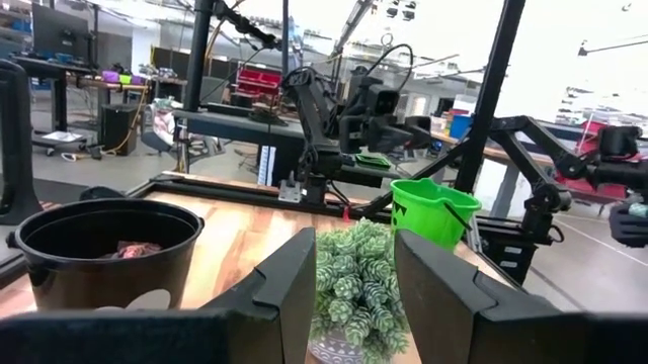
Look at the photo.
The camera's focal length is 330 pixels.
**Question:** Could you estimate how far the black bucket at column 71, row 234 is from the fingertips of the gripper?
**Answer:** The separation between the fingertips and the black bucket measures 352 millimeters.

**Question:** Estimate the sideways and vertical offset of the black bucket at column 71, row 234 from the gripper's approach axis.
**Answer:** The in-plane displacement from the gripper axis to the black bucket at column 71, row 234 amounts to 272 millimeters left and 105 millimeters down.

